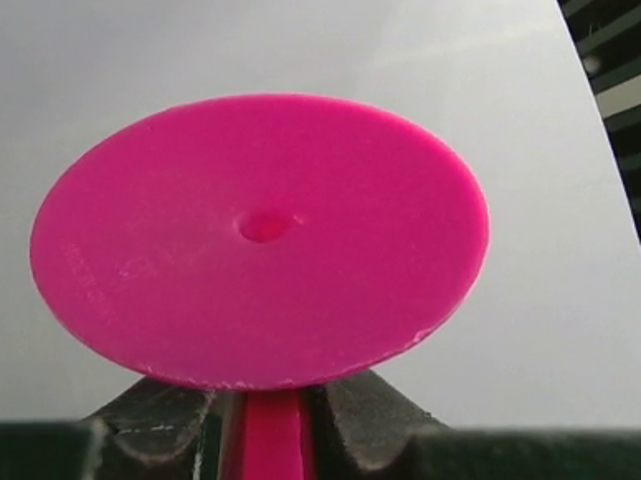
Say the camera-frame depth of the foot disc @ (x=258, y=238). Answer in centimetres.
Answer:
The camera is 10.9 cm from the foot disc @ (x=258, y=238).
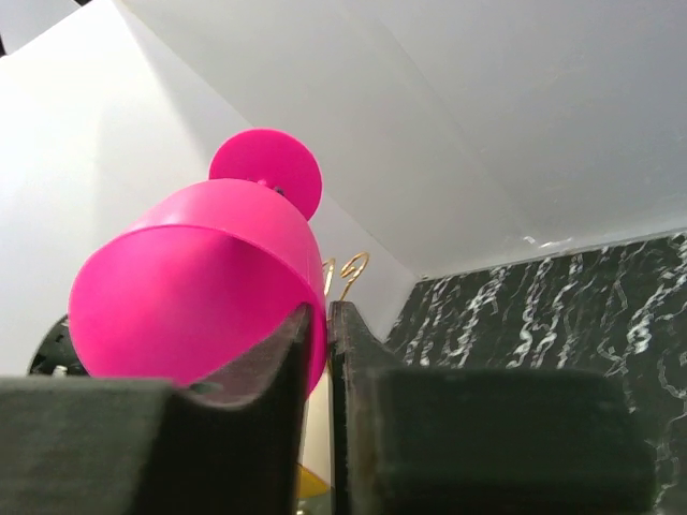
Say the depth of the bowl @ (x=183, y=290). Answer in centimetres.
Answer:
The camera is 17.2 cm from the bowl @ (x=183, y=290).
